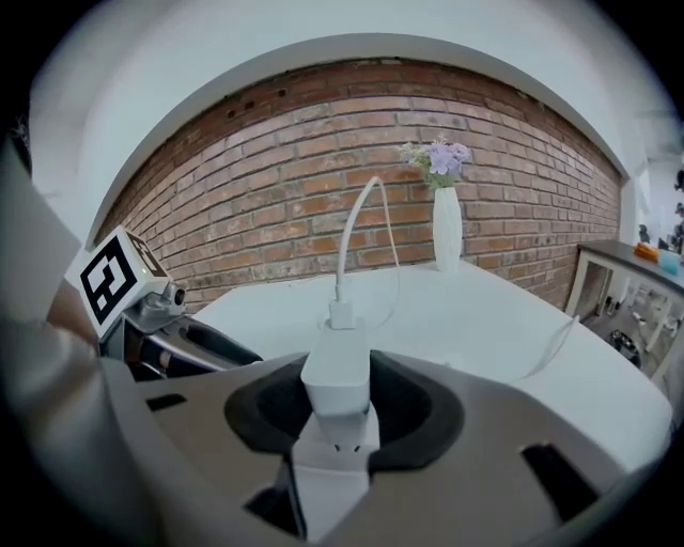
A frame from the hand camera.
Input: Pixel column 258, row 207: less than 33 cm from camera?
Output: no
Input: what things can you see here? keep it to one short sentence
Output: there's a gripper holding a white block with a cable, a white table, a vase of flowers, a brick wall and a cube with a black and white marker.
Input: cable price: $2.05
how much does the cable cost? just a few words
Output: $2.05
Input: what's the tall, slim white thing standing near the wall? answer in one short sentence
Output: it's a vase with purple flowers in it.
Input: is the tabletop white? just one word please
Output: yes
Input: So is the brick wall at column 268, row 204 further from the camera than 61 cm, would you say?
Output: no
